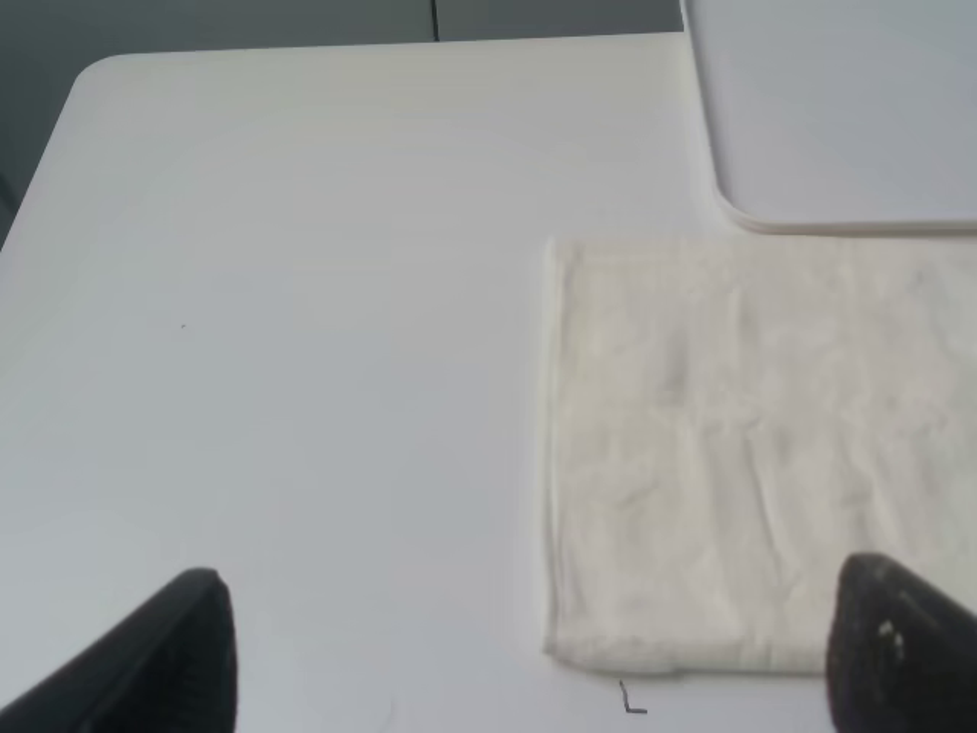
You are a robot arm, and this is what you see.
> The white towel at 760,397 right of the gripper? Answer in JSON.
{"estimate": true}
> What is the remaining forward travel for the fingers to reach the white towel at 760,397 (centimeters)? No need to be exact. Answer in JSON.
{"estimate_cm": 29}
